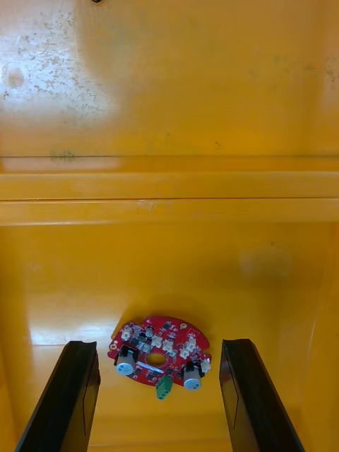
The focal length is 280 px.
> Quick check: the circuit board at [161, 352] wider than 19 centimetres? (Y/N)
N
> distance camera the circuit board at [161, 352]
25.3 centimetres
